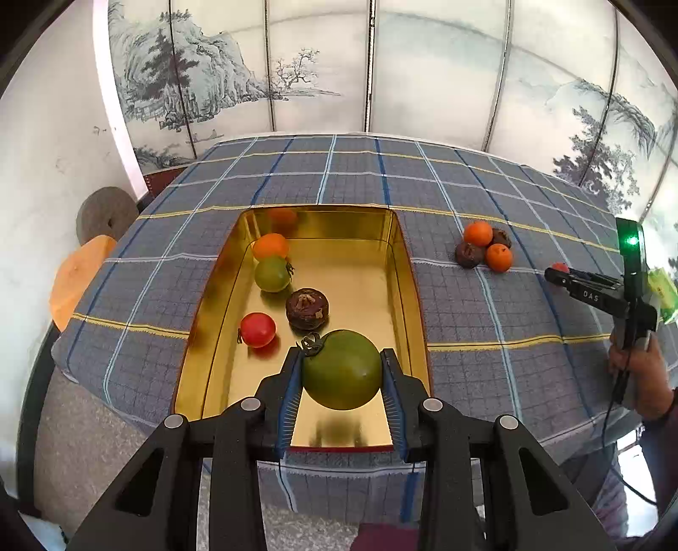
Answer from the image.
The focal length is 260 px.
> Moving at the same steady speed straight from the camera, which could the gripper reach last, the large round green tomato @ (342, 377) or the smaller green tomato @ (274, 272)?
the smaller green tomato
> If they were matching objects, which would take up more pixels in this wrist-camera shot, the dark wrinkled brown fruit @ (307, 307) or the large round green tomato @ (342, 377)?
the large round green tomato
